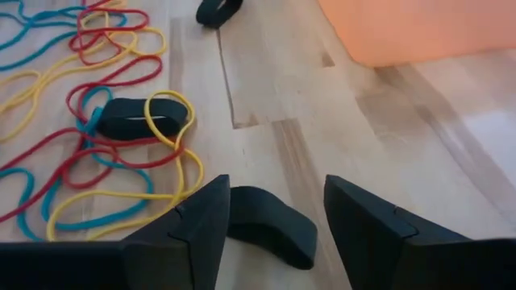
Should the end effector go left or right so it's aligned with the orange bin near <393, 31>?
right
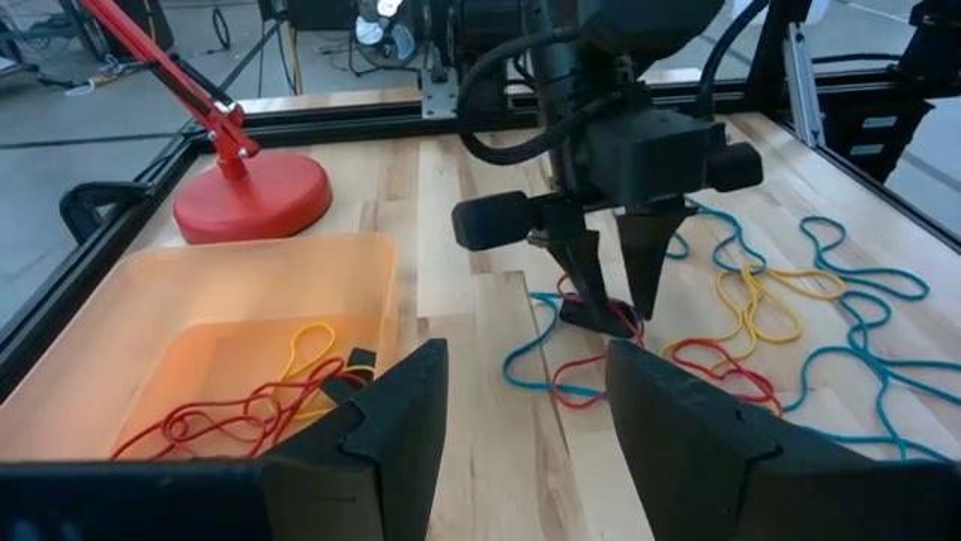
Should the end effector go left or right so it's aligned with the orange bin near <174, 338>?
left
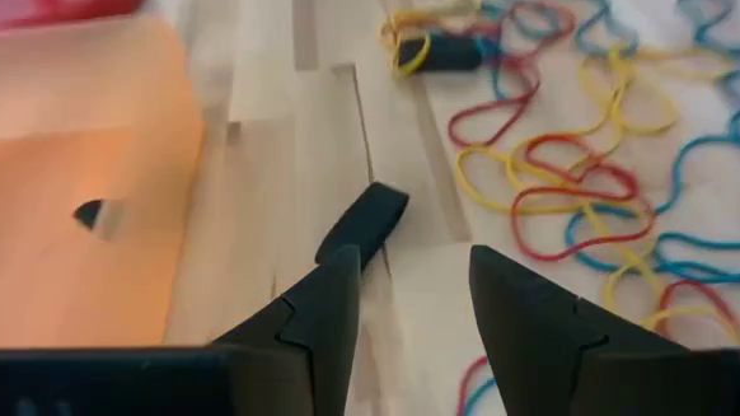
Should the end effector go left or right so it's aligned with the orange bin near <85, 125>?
left
